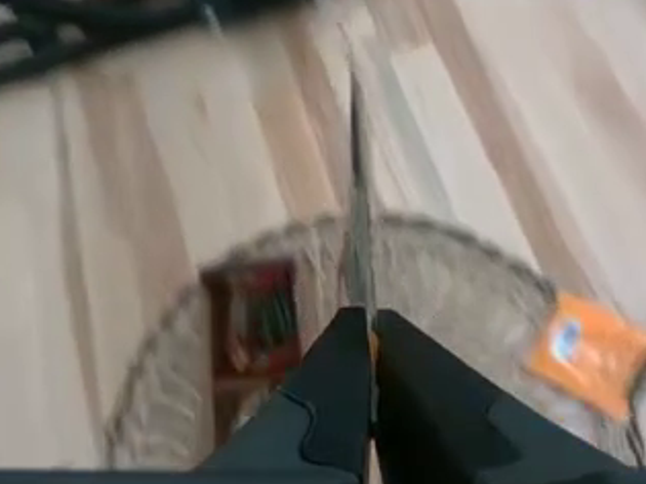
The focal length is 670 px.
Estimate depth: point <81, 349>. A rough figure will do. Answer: roughly 53 centimeters
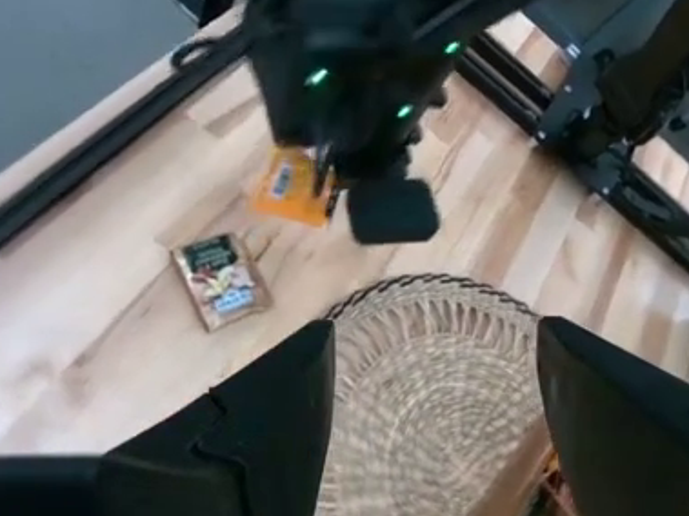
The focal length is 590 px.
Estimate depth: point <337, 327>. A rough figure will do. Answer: roughly 53 centimeters
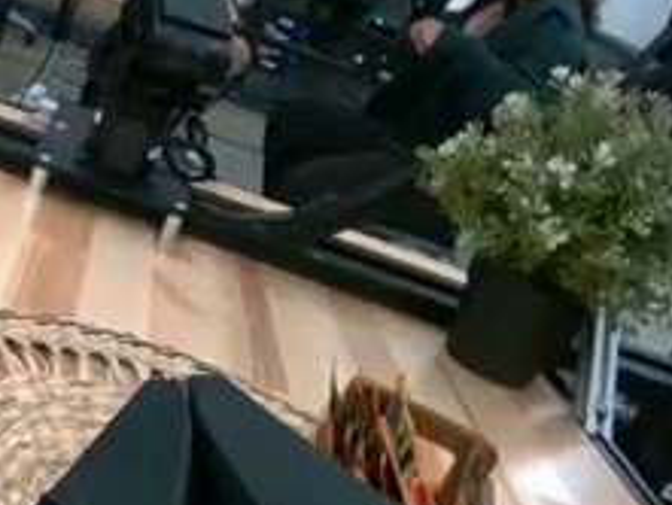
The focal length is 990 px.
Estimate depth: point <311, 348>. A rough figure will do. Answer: roughly 66 centimeters
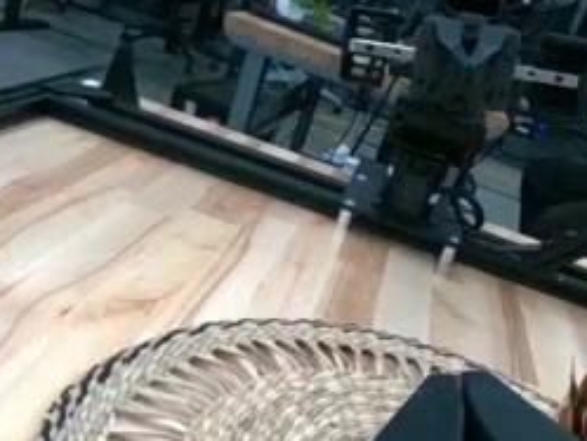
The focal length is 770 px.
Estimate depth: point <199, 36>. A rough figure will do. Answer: roughly 485 centimeters
